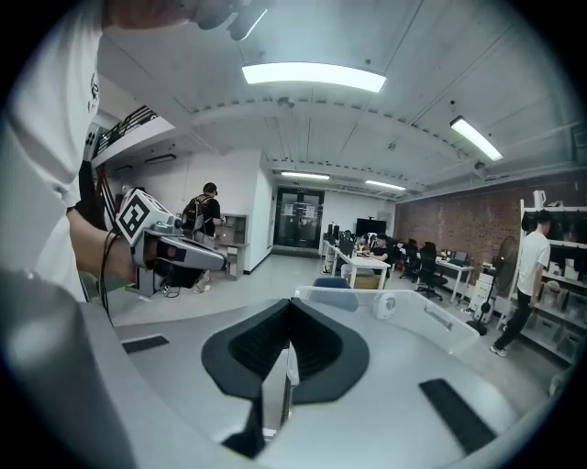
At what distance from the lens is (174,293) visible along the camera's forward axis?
1617mm

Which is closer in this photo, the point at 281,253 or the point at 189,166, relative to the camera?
the point at 189,166

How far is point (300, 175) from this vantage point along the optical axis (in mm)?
3220

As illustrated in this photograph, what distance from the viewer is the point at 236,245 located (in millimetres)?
2563

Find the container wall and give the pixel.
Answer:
[431, 321]

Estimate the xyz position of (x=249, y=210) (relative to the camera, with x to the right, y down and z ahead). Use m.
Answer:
(-0.950, -0.460, 2.848)

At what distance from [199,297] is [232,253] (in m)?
0.992

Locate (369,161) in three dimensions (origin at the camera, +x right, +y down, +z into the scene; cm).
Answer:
(177.3, -167.1, 285.6)

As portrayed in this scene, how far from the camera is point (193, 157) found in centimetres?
279.6

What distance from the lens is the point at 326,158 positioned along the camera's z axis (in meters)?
3.061

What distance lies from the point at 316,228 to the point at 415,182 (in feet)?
11.814

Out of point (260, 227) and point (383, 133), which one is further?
point (260, 227)

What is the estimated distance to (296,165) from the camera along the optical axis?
136.88 inches

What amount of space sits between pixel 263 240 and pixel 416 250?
13.968 feet

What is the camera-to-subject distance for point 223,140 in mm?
2422

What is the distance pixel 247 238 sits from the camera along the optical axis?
2.840 metres

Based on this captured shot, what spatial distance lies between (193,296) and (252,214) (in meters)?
1.879

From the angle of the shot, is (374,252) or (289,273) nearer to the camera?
(374,252)
